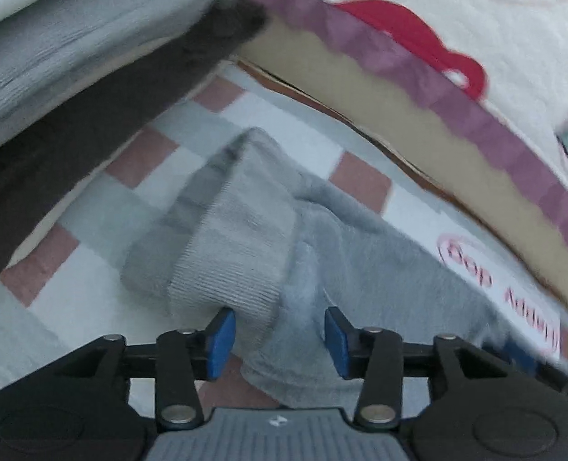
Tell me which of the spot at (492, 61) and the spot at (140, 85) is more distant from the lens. The spot at (492, 61)
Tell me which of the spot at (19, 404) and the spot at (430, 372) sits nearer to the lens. The spot at (19, 404)
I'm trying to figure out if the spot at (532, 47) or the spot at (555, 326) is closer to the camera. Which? The spot at (532, 47)
